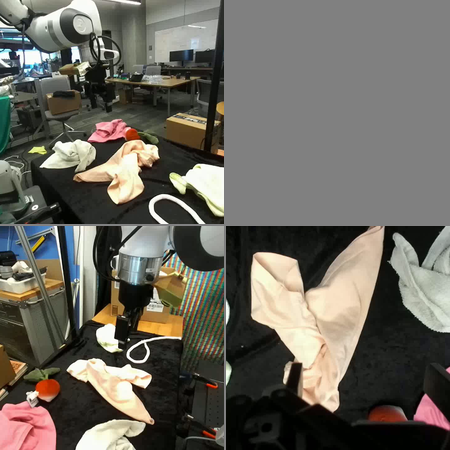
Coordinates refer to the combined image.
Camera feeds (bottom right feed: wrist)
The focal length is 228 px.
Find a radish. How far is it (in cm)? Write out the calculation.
Location: (387, 414)
Opposite edges: (369, 413), (404, 413)
Apparent size = 404 - 369 = 35 px
True size ≈ 6.9 cm
Distance from the camera = focal length * true size / apparent size = 228 * 6.9 / 35 = 44.9 cm
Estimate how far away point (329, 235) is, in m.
0.37
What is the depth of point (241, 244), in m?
0.38
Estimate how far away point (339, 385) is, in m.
0.47
